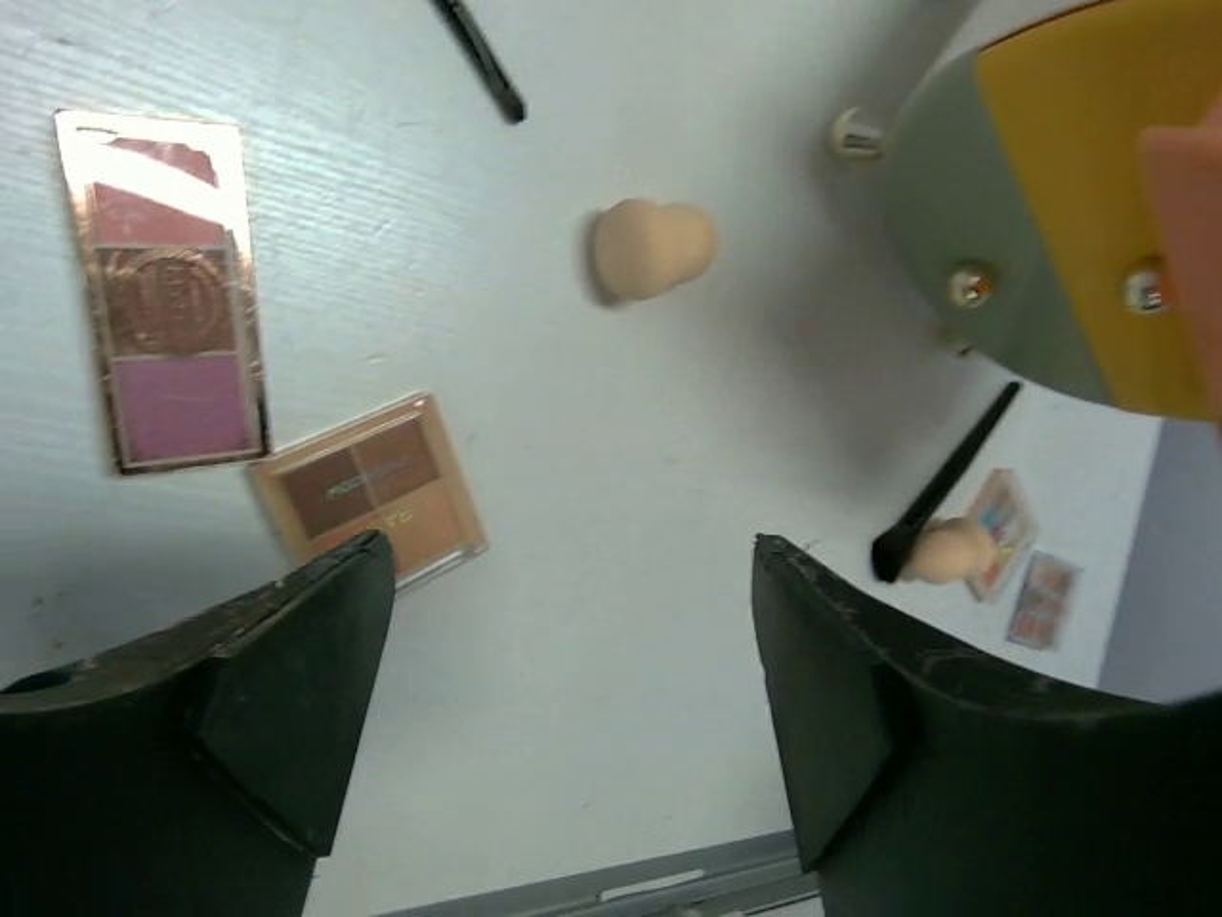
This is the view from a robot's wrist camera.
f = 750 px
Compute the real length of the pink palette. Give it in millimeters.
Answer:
105 mm.
